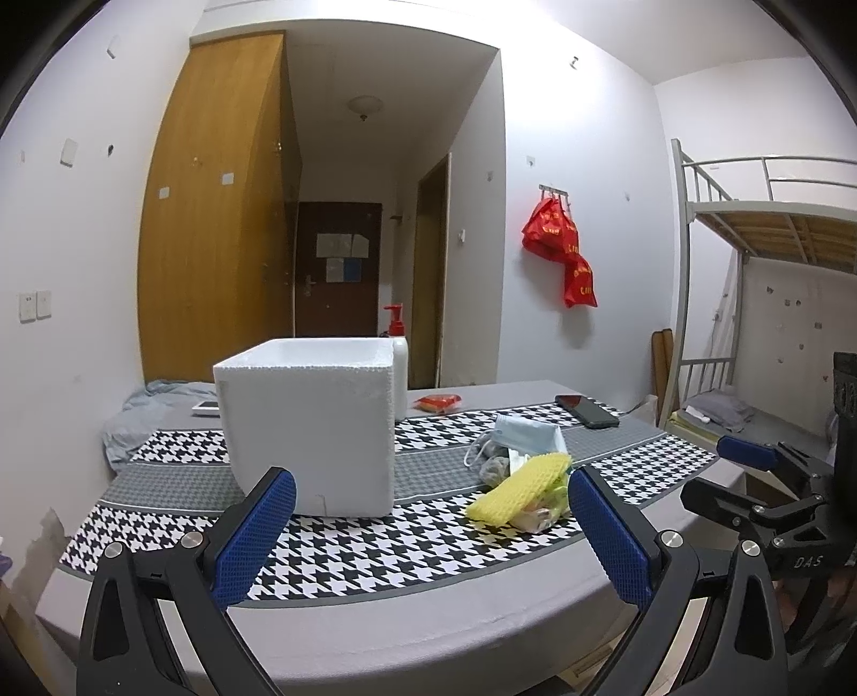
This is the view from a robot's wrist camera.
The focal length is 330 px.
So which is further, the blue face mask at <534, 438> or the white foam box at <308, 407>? I'd go with the blue face mask.
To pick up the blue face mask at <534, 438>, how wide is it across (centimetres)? Just about 4.5 cm.
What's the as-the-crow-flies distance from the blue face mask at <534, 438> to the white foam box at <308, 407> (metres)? roughly 0.287 m
